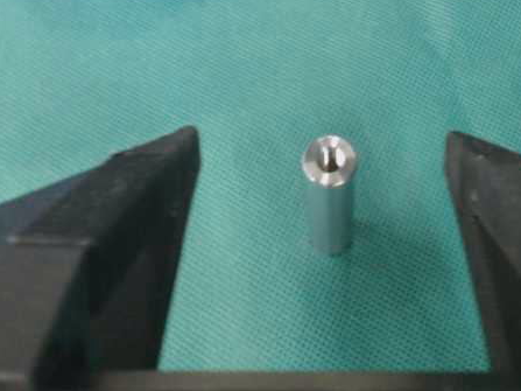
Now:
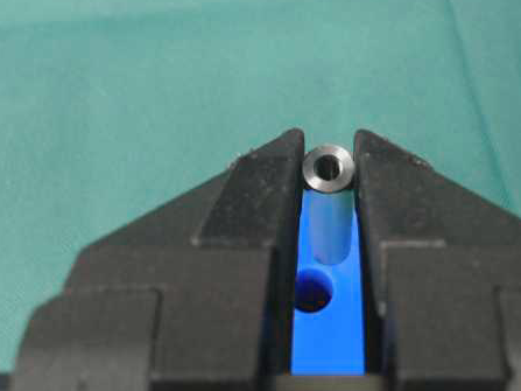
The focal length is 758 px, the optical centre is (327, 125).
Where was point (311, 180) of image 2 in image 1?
moved
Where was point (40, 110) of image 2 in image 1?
out of view
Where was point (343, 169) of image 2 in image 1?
moved
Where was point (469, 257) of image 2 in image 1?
on the gripper
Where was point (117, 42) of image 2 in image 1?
out of view
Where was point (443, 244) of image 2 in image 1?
on the gripper
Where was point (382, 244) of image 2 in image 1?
on the gripper
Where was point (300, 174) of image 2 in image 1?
on the gripper
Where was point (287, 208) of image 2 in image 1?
on the gripper
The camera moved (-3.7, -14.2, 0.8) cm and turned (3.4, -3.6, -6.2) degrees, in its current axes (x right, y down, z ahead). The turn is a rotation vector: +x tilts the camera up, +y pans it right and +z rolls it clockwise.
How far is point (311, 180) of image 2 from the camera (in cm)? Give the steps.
In image 1: it moved, so can't triangulate
Depth ≈ 14.3 cm
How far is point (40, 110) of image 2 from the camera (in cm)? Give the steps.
In image 1: out of view, so can't triangulate
Depth ≈ 31.0 cm
